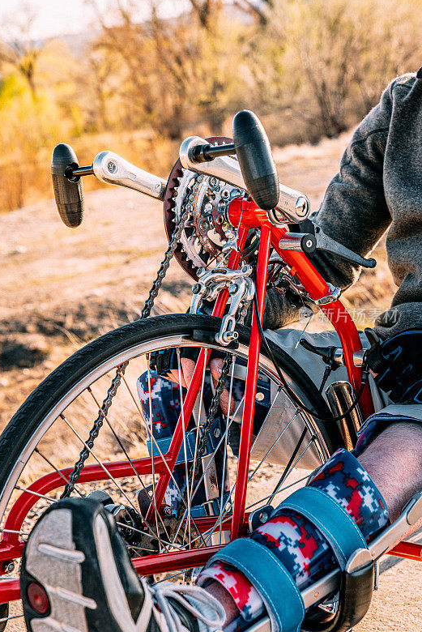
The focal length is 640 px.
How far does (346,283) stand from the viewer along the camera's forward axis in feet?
5.82

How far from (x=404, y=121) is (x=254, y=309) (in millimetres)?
673

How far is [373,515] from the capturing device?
44.4 inches

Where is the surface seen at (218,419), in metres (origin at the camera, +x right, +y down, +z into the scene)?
(0.02, 0.25, 1.54)

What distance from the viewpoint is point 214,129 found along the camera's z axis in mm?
17041

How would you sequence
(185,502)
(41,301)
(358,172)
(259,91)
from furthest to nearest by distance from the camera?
(259,91)
(41,301)
(358,172)
(185,502)

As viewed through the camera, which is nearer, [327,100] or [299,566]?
[299,566]

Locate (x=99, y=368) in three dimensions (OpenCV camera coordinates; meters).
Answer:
(-0.20, 0.09, 1.14)

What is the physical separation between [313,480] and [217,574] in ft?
0.84

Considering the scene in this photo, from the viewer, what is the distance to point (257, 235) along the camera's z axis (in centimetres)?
142

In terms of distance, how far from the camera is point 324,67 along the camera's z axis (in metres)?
14.4

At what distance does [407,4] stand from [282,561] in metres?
14.6

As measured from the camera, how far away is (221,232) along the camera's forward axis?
4.65 ft

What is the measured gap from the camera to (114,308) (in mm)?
4558

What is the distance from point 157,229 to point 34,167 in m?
7.31

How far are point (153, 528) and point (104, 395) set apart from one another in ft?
5.33

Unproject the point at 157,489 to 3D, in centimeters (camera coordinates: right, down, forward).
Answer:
(-12, 38, 140)

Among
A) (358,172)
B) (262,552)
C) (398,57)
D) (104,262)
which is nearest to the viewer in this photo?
(262,552)

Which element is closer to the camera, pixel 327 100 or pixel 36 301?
pixel 36 301

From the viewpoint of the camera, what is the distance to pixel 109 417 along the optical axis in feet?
9.44

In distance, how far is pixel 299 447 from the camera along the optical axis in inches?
62.5

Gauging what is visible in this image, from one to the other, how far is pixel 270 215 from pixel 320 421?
21.3 inches

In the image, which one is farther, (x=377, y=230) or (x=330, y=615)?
(x=377, y=230)
